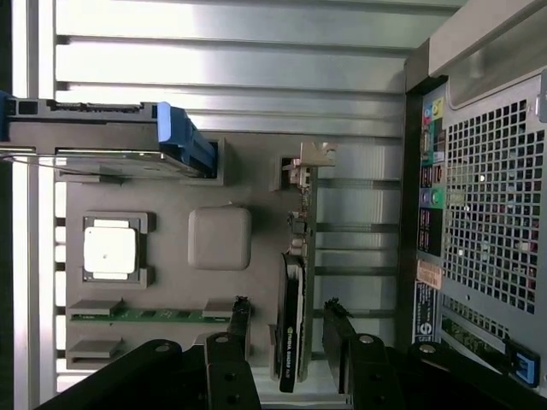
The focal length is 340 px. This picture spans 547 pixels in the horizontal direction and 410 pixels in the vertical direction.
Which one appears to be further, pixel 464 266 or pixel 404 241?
pixel 404 241

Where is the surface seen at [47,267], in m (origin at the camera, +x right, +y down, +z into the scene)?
(-0.201, 0.053, 0.297)

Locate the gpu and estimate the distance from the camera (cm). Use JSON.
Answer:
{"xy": [291, 347], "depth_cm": 22.5}

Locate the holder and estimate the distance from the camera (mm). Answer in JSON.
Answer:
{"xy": [170, 201], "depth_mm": 293}

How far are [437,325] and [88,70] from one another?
379 mm

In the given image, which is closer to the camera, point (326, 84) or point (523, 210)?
point (523, 210)

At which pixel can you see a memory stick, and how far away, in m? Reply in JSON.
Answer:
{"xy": [144, 314], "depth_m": 0.281}

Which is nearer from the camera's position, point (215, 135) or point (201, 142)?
point (201, 142)

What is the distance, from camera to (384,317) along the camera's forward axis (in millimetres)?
308

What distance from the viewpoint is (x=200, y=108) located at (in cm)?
29.8

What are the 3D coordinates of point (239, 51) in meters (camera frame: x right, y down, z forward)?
(-0.029, -0.139, 0.296)

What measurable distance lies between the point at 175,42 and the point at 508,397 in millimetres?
322

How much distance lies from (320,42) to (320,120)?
0.226ft

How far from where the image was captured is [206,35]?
295 millimetres

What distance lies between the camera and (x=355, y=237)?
30.6 centimetres

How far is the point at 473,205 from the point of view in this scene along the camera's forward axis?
0.216 meters

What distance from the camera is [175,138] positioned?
5.46 inches

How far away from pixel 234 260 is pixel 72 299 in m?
0.215

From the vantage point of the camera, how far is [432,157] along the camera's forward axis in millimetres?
268

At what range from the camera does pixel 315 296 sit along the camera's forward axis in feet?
1.008
